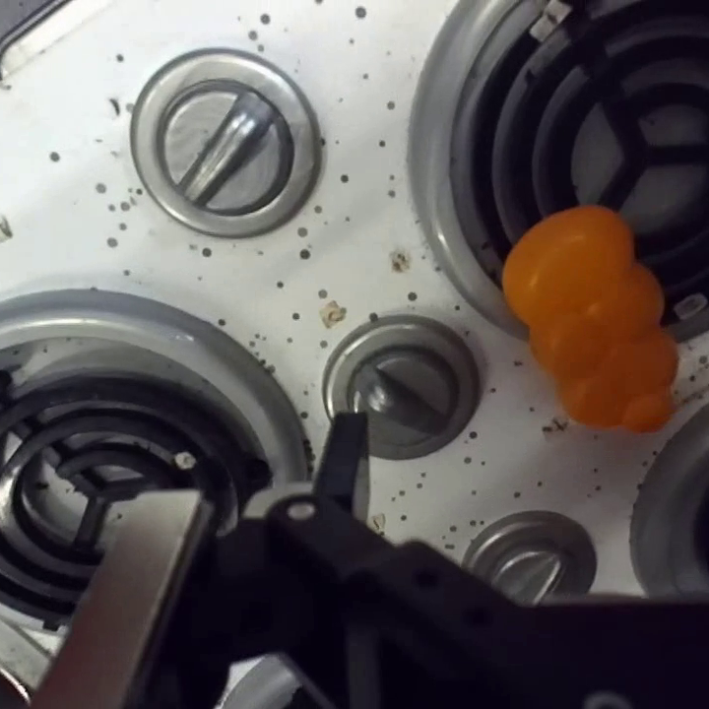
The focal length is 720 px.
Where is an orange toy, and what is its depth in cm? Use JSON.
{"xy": [592, 320], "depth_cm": 21.2}
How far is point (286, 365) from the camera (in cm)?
25.9
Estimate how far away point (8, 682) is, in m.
0.304
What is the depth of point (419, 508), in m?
0.286
